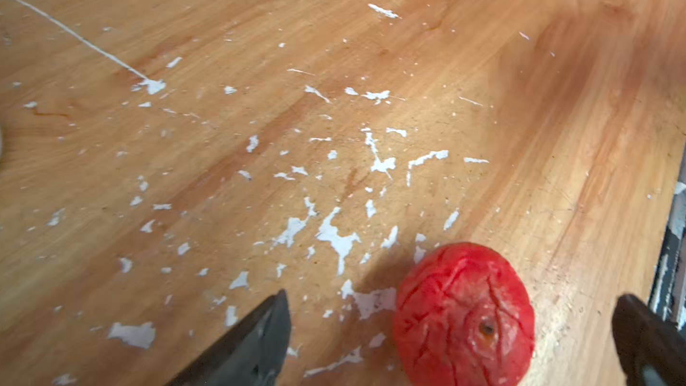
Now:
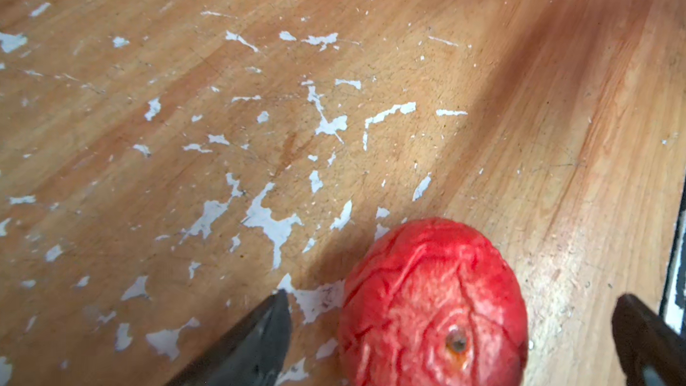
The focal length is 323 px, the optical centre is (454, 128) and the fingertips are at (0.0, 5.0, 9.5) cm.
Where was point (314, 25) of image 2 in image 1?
[371, 83]
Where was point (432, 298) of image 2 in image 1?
[471, 295]
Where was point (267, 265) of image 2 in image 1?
[334, 271]
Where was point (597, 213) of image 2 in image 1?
[590, 252]
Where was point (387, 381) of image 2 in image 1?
[440, 348]
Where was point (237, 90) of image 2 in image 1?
[313, 132]
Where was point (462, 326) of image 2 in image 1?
[490, 317]
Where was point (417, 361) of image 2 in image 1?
[461, 337]
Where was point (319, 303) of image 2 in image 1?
[371, 304]
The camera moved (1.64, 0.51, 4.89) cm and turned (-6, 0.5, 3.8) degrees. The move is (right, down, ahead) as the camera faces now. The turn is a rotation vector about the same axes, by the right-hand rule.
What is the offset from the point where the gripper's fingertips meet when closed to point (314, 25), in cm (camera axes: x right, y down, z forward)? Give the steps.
Same point in image 1: (371, 83)
Lens distortion: small
With the camera's turn undone = (371, 83) rotated by (6, -0.5, -3.8) degrees = (362, 54)
Parallax in x = 362 - 314 = 48 px
Pixels from centre = 362 - 454 = -92 px
Depth = (focal length * move right - pixels from centre * move ahead) / parallax = (323 * 1.64 - (-92) * 4.89) / 48 = (529.72 - (-449.88)) / 48 = 979.6 / 48 = 20.4 cm
Right of the camera: about -8.9 cm
Down from the camera: about -6.1 cm
Offset = (right, down, depth) - fingertips = (-8.9, -6.1, 20.4) - (0.0, 5.0, 9.5) = (-8.9, -11.1, 10.9) cm
Is that point where the fingertips would close? no
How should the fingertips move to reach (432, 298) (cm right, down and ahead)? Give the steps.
Same point in image 1: (471, 295)
Lens distortion: small
With the camera's turn undone = (471, 295) rotated by (6, -0.5, -3.8) degrees = (477, 253)
Parallax in x = 477 - 432 = 45 px
Pixels from centre = 477 - 454 = 23 px
Depth = (focal length * move right - pixels from centre * move ahead) / parallax = (323 * 1.64 - 23 * 4.89) / 45 = (529.72 - 112.47) / 45 = 417.25 / 45 = 9.3 cm
Right of the camera: about -0.6 cm
Down from the camera: about 4.6 cm
Offset = (right, down, depth) - fingertips = (-0.6, 4.6, 9.3) - (0.0, 5.0, 9.5) = (-0.6, -0.4, -0.2) cm
Is that point where the fingertips would close? yes
